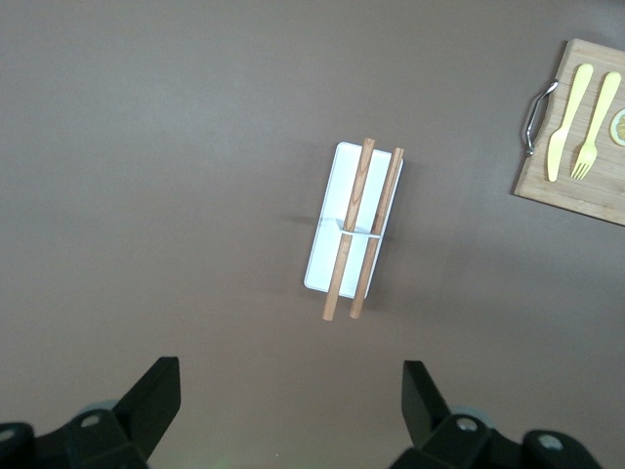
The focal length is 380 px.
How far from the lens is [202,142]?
0.595 metres

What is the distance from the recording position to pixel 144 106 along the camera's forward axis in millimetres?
586

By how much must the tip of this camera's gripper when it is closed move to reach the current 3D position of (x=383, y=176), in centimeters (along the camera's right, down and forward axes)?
(11.4, -15.7, 41.4)

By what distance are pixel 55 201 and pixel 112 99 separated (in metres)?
0.193

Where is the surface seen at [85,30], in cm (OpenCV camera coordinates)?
(-34.9, -31.5, 56.8)

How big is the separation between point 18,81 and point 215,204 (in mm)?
353

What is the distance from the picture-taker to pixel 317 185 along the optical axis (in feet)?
1.982

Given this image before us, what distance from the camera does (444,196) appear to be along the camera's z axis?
0.606 meters

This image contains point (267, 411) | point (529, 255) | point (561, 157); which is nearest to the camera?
point (561, 157)

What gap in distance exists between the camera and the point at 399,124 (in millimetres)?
588

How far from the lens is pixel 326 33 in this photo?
22.32 inches

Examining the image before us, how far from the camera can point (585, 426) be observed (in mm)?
668

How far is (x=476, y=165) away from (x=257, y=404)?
1.794 feet

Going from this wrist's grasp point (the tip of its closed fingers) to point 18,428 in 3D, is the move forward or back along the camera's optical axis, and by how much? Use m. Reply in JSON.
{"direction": "back", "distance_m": 0.063}

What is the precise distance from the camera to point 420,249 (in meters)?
0.620

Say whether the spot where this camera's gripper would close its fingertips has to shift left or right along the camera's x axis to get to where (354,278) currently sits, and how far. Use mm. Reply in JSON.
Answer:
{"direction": "right", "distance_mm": 72}

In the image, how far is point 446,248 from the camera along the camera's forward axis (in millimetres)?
619

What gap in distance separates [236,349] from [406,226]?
35.5cm

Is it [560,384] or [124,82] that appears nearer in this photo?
[124,82]

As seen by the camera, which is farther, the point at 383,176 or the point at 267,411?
the point at 267,411

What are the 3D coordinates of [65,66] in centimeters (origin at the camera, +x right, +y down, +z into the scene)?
(-38.4, -26.4, 57.7)

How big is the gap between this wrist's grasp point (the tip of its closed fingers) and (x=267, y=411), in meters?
0.567

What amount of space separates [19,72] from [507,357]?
35.99 inches

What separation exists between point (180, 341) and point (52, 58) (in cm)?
49.0

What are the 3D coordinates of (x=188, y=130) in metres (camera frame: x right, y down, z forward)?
(-0.199, -0.170, 0.592)

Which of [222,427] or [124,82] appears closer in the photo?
[124,82]

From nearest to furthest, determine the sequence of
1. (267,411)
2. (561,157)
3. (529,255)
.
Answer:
(561,157) → (529,255) → (267,411)
